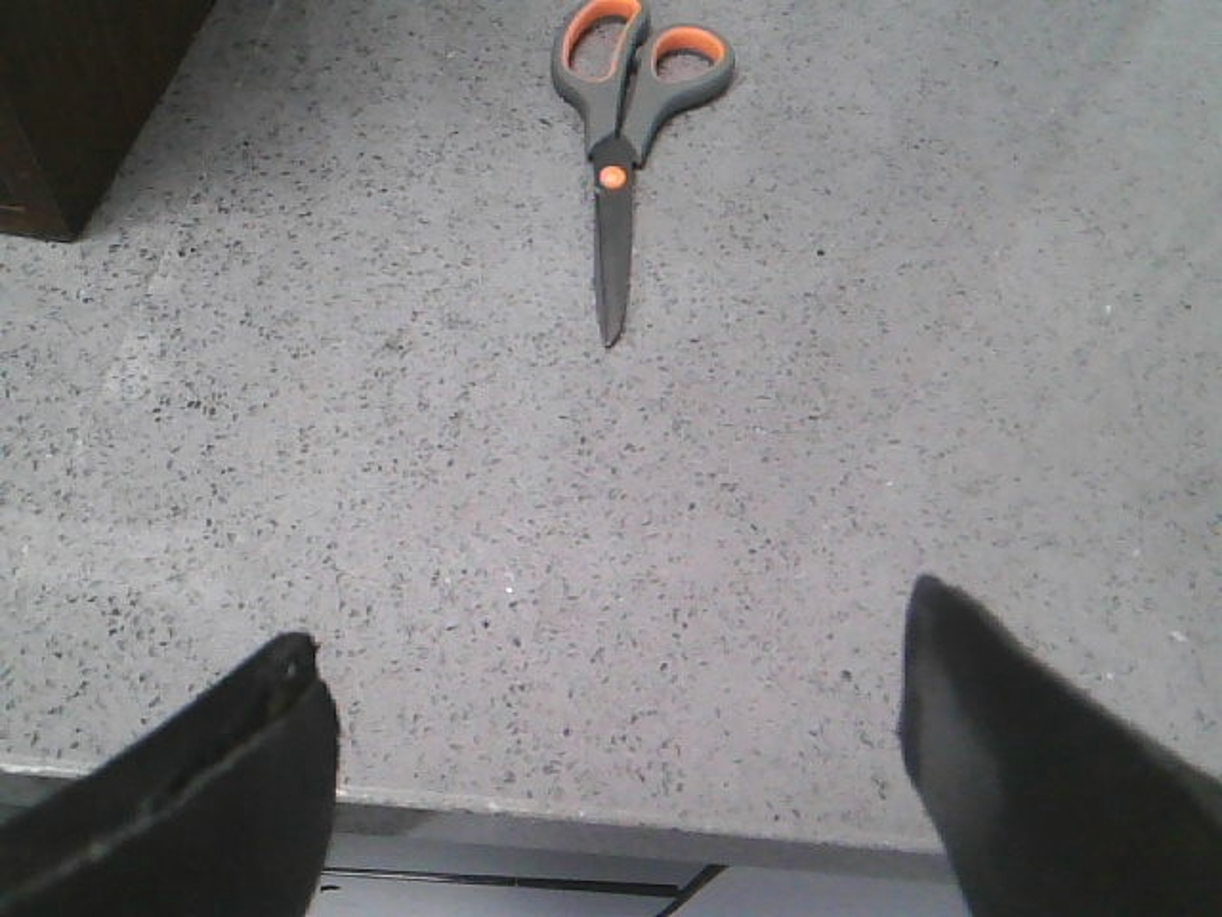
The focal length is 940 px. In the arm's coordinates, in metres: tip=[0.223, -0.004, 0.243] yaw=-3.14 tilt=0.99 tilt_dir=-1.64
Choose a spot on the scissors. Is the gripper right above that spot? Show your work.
Scissors: pixel (621, 134)
Where the gripper would land: (571, 908)
Offset right in the image ≈ 0.015 m
Offset up in the image ≈ 0.281 m
Image right, in the arm's axes = (cos(yaw), sin(yaw)) = (cos(-3.14), sin(-3.14)) = (-1.000, -0.002)
Image up, in the arm's axes = (-sin(yaw), cos(yaw)) = (0.002, -1.000)
Move = offset right × image right + offset up × image up = 0.015 × (-1.000, -0.002) + 0.281 × (0.002, -1.000) = (-0.014, -0.281) m
Target = tip + move = (0.223, -0.004) + (-0.014, -0.281) = (0.209, -0.285) m
Distance to move = √((-0.014)² + (-0.281)²) = 0.281 m
Lined up (within 0.02 m)? 0.281 ≥ 0.02, so no
